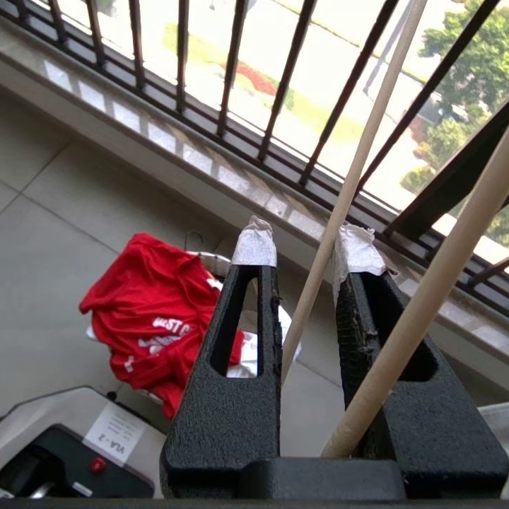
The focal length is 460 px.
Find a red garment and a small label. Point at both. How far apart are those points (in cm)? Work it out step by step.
Red garment: pixel (148, 301), depth ≈ 100.2 cm
Small label: pixel (117, 428), depth ≈ 100.7 cm
Gap across the image ≈ 29.0 cm
Depth gap = 100.7 − 100.2 = 0.5 cm
Distance = √(gap across the image² + depth gap²) = √(29.0² + 0.5²) = 29.0 cm
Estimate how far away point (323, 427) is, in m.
1.323
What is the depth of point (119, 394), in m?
1.235
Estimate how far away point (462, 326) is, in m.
1.214
